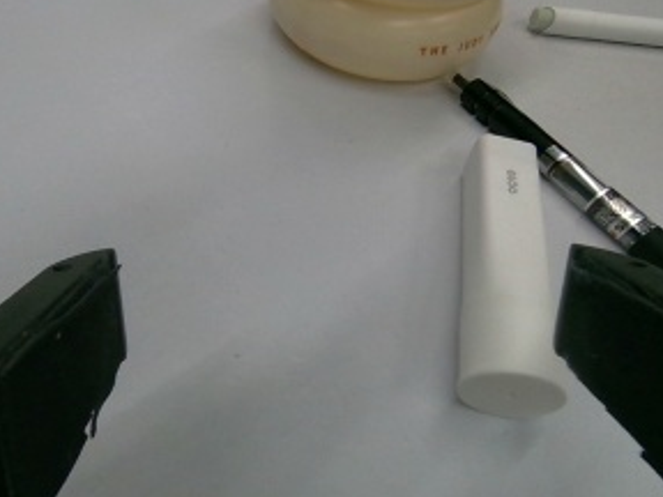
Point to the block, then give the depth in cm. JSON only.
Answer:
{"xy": [505, 274], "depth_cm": 13.6}

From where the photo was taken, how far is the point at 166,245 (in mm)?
149

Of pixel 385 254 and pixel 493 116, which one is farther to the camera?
pixel 493 116

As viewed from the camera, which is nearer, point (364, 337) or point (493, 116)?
point (364, 337)

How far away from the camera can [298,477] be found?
0.118m

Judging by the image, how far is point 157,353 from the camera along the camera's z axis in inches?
5.10

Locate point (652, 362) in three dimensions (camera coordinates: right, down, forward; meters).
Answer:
(0.046, 0.016, 0.076)

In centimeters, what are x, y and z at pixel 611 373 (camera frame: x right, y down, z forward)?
(4.4, 2.0, 8.4)

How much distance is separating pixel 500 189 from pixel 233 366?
0.312 ft

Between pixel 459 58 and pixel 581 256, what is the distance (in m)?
0.143

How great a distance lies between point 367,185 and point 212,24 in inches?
4.42

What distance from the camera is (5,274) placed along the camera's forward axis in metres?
0.134

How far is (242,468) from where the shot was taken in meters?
0.117

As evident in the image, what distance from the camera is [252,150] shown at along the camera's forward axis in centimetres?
17.8

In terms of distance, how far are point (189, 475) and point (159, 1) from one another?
0.209m

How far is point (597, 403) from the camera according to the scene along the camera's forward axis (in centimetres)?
14.2

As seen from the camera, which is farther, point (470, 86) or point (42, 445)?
point (470, 86)

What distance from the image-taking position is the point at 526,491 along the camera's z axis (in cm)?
12.6
